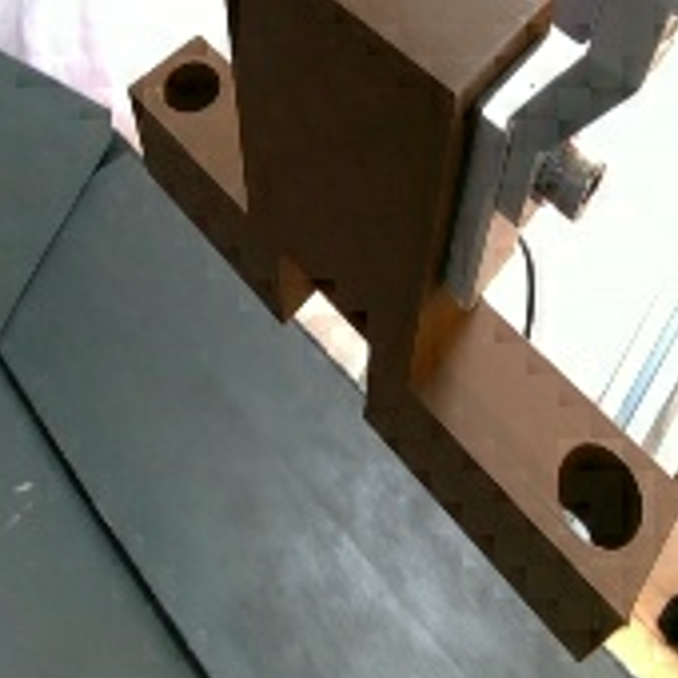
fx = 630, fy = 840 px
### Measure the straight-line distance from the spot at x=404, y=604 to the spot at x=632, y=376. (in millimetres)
229

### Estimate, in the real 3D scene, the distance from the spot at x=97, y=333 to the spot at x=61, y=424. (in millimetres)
71

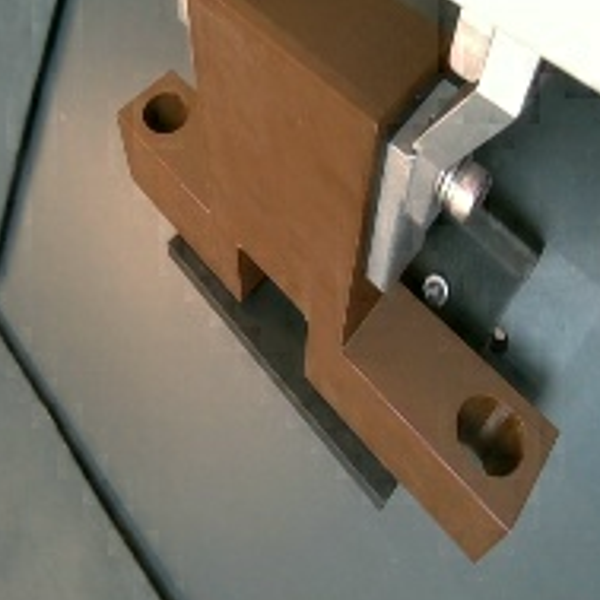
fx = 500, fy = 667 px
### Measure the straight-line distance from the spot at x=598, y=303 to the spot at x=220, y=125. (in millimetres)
137

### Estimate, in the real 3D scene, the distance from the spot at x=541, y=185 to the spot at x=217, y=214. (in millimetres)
116

